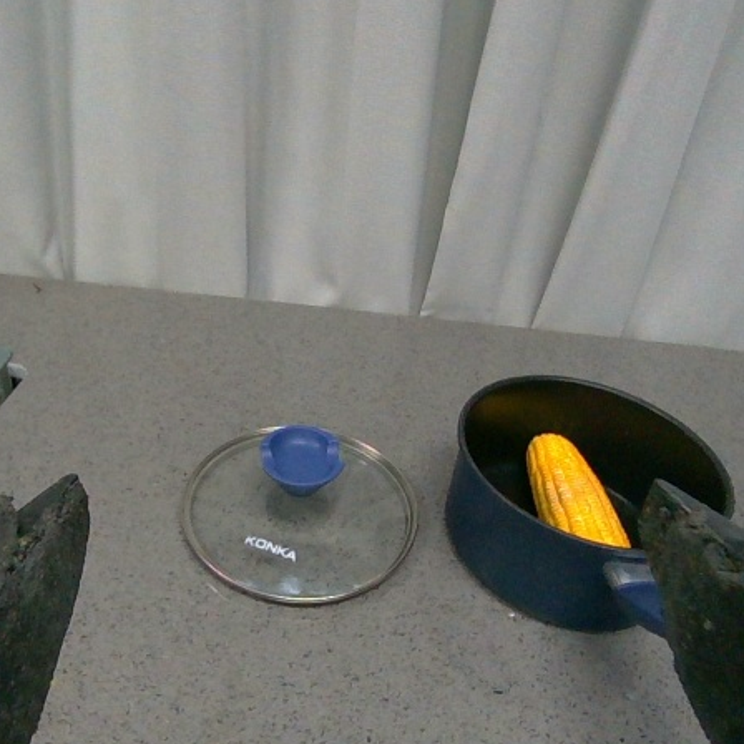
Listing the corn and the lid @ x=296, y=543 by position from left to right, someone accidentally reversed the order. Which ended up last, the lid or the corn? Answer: The lid.
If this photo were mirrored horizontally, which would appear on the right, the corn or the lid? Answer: The lid.
